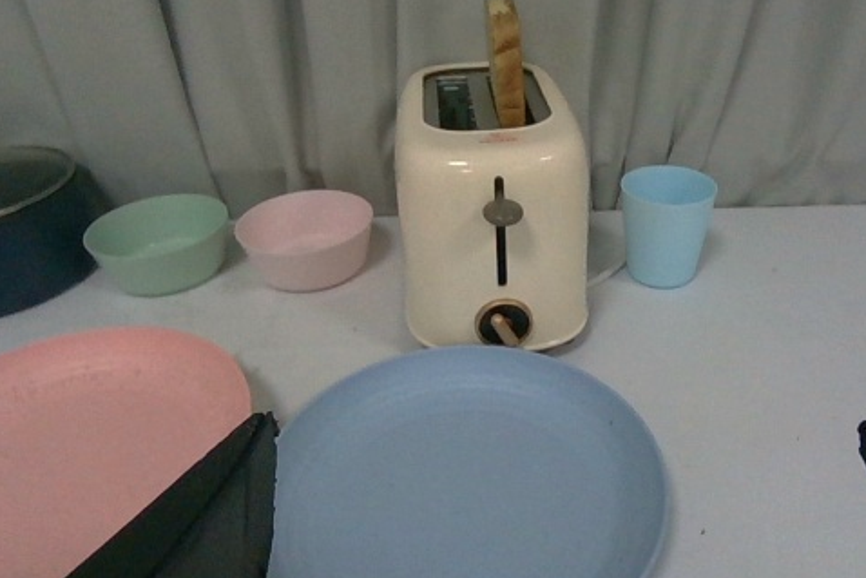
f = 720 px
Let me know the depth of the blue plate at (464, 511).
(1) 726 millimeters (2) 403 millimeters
(2) 403 millimeters

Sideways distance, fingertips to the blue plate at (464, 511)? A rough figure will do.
19 millimeters to the left

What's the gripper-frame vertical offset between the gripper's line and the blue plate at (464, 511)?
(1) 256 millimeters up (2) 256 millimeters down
(2) 256 millimeters down

